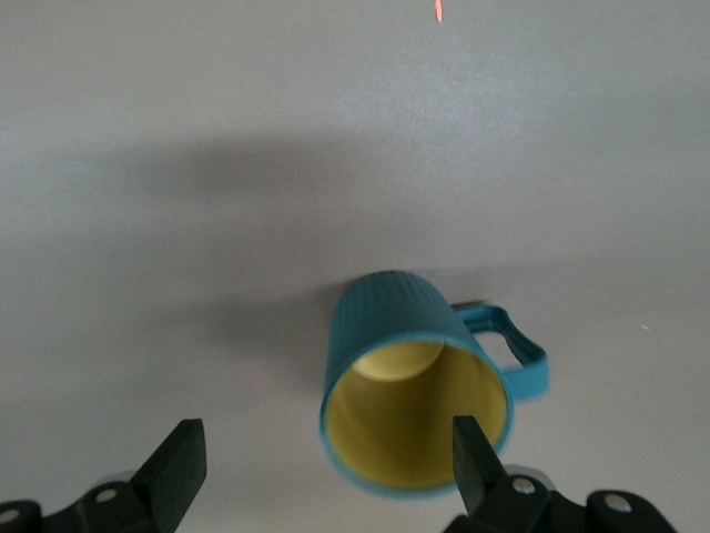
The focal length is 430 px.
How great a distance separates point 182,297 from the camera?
25.7 cm

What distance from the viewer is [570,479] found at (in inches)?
11.99

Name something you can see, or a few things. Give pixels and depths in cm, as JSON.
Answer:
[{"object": "cup", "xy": [416, 395], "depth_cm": 25.4}]

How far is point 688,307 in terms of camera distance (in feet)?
0.880

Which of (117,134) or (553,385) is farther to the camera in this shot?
(553,385)

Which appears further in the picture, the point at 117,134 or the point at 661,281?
the point at 661,281

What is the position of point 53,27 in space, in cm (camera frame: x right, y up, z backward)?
(-15.3, 12.1, -21.4)

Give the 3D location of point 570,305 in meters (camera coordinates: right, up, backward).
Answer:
(0.132, -0.023, -0.266)

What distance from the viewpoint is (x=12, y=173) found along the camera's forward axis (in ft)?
0.766

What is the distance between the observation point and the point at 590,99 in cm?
23.1

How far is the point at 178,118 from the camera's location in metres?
0.228

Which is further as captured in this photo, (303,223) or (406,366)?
(406,366)

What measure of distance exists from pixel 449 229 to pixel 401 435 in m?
0.118

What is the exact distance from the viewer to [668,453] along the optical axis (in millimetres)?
301

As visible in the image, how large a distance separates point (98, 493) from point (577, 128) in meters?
0.262

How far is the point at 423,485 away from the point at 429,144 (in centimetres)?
17.3

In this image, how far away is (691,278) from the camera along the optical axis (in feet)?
0.861

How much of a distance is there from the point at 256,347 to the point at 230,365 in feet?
0.072
